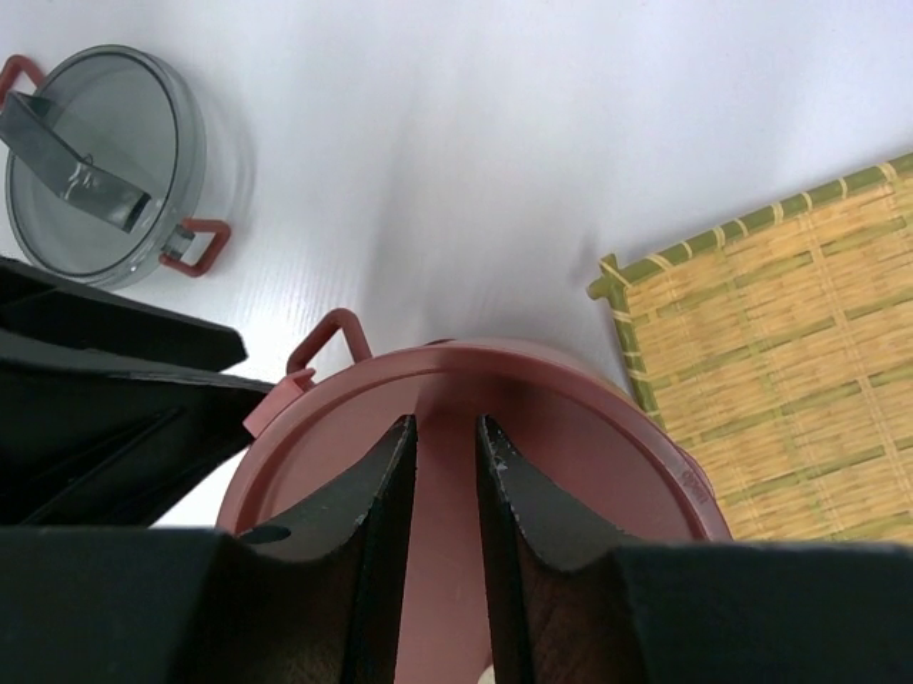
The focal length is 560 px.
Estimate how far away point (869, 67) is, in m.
0.268
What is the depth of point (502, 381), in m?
0.145
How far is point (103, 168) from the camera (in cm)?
31.5
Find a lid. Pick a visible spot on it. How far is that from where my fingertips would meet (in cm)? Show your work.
Where the fingertips would meet: at (442, 422), depth ≈ 14.9 cm
Lid: at (106, 141), depth ≈ 31.8 cm
Forward = object depth - fingertip depth = 31.8 - 14.9 = 16.9 cm
Right of the fingertips ≈ -19.8 cm
Down from the fingertips ≈ -13.8 cm
Distance = √(forward² + right² + down²) = √(16.9² + (-19.8)² + (-13.8)²) = 29.5 cm
